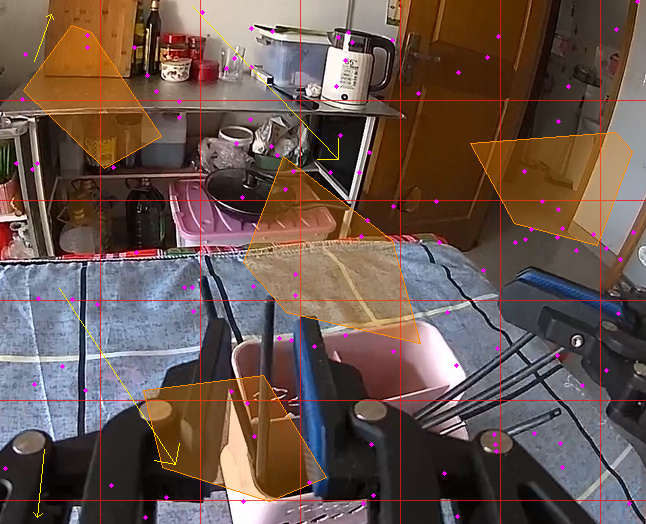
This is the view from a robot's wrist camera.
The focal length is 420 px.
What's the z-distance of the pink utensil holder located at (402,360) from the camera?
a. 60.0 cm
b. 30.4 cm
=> b. 30.4 cm
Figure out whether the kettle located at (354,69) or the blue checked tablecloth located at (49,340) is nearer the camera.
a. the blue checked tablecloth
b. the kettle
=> a. the blue checked tablecloth
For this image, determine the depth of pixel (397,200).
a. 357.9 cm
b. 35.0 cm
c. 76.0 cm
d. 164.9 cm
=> d. 164.9 cm
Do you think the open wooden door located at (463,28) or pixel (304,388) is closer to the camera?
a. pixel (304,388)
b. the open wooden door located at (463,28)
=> a. pixel (304,388)
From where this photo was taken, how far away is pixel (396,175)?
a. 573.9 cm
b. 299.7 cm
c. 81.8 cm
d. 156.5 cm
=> d. 156.5 cm
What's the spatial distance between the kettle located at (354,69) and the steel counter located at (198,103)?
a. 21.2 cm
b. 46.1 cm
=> b. 46.1 cm
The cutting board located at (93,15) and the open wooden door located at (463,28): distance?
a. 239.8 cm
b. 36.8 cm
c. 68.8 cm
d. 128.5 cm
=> d. 128.5 cm
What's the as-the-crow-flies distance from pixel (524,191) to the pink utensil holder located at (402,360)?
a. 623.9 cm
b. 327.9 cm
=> b. 327.9 cm
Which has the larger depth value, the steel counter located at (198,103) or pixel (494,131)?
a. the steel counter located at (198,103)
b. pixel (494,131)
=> b. pixel (494,131)
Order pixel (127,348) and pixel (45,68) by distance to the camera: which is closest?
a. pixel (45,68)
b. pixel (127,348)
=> b. pixel (127,348)
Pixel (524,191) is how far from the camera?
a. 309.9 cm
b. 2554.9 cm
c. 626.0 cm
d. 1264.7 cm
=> a. 309.9 cm
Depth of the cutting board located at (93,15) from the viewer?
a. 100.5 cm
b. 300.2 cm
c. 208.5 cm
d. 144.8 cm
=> a. 100.5 cm
